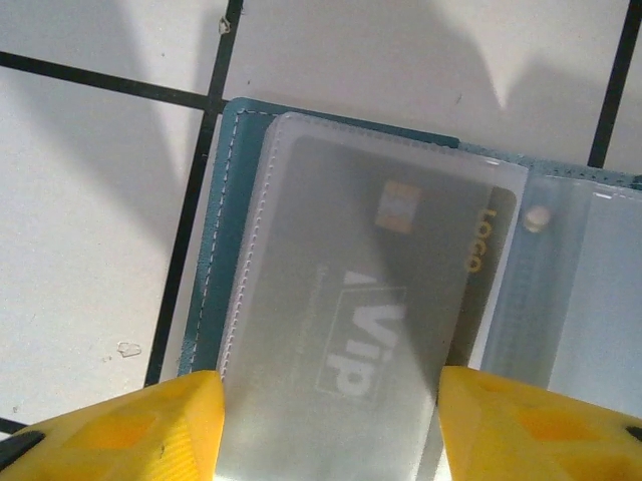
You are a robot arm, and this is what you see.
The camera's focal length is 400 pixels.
Need depth of the card holder at [214, 251] from the camera.
(a) 58 millimetres
(b) 100 millimetres
(c) 172 millimetres
(d) 297 millimetres
(b)
Depth reading at the grey credit card at [350, 302]?
(a) 94 millimetres
(b) 27 millimetres
(c) 14 millimetres
(d) 50 millimetres
(a)
Range to point [26, 160]?
(a) 56 millimetres
(b) 109 millimetres
(b)
Depth reading at point [404, 344]?
(a) 27 millimetres
(b) 94 millimetres
(c) 50 millimetres
(b)
depth of point [122, 63]
(a) 161 millimetres
(b) 106 millimetres
(b)
For this image, is point [77, 133] less than 49 millimetres away from the camera?
(a) Yes
(b) No
(b)
Tell me if point [324, 199] is nearer to the camera than 40 millimetres.
(a) No
(b) Yes
(a)
